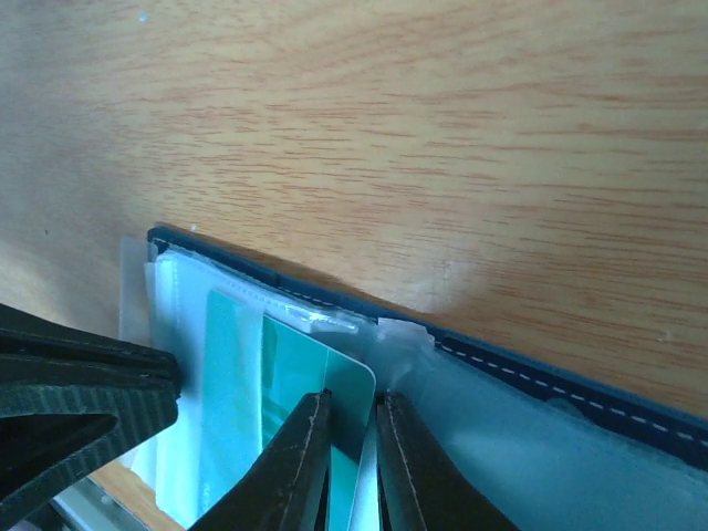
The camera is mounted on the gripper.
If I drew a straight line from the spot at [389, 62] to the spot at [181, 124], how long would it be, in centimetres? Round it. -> approximately 7 centimetres
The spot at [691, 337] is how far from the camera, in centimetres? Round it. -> approximately 7 centimetres
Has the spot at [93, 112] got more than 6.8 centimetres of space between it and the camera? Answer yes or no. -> yes
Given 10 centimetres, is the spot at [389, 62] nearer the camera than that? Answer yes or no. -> yes
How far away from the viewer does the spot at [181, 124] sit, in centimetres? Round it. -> approximately 12 centimetres
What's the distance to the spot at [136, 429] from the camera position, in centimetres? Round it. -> approximately 12 centimetres
